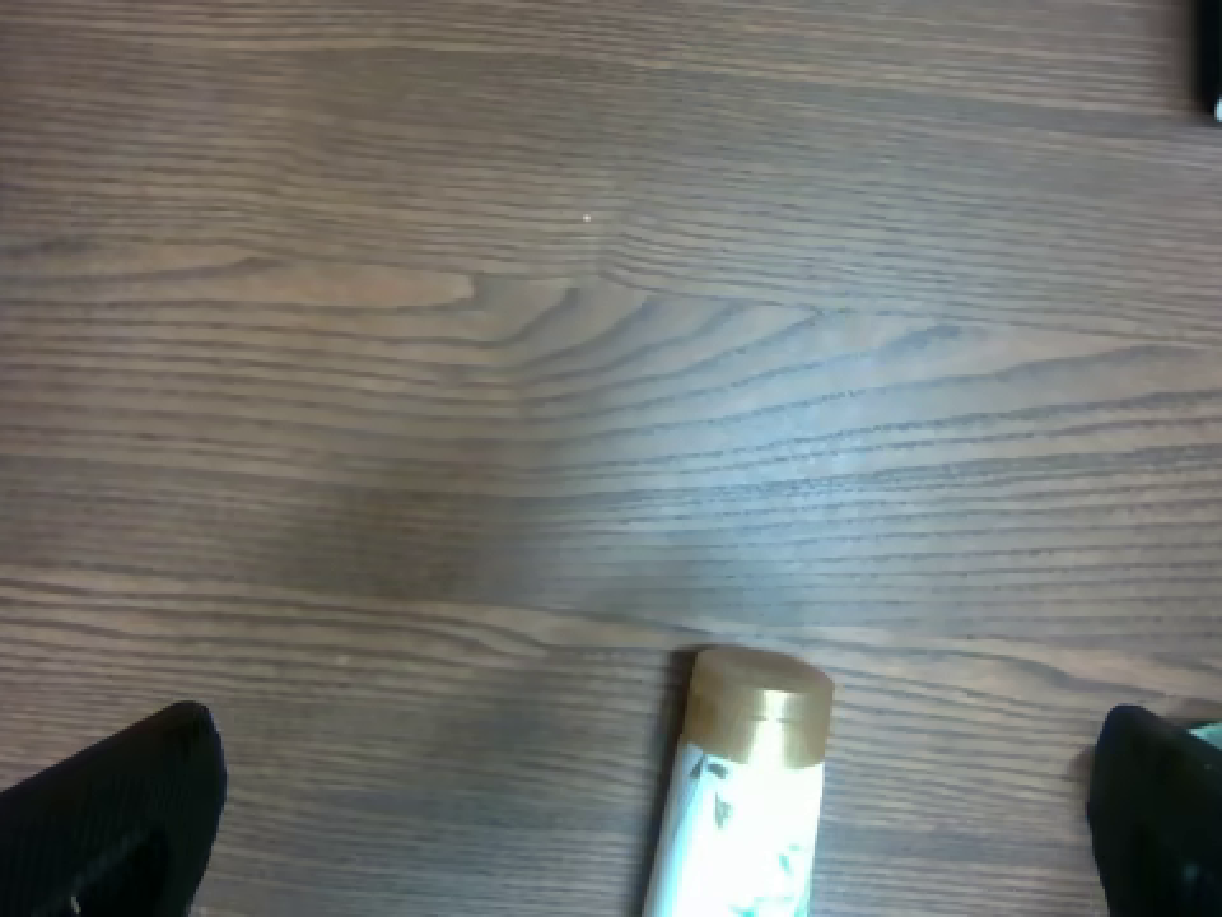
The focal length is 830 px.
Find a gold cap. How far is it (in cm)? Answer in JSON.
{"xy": [757, 696], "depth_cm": 26.0}
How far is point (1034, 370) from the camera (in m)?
0.317
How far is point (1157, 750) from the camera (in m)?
0.081
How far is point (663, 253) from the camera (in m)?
0.314
